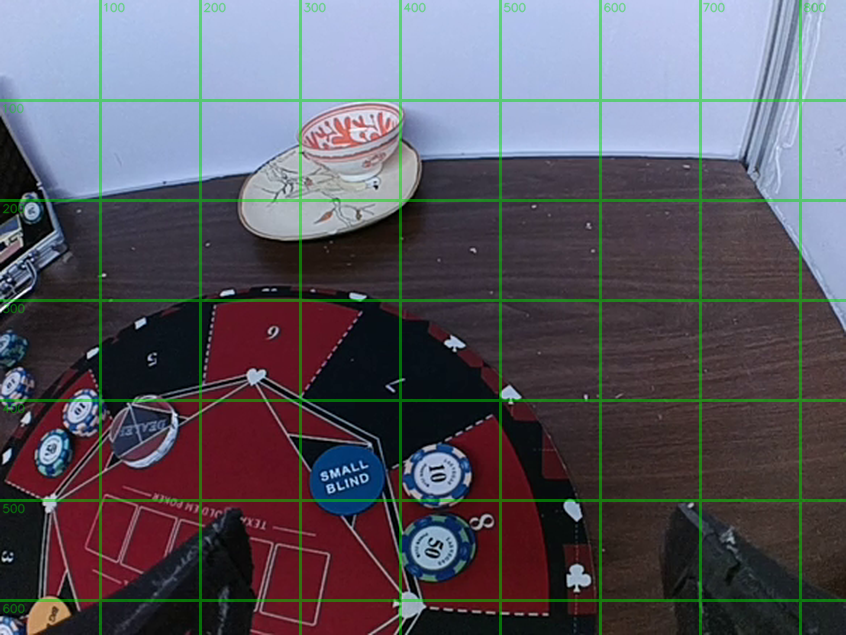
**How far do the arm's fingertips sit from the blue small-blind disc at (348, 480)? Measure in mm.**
It's 213mm.

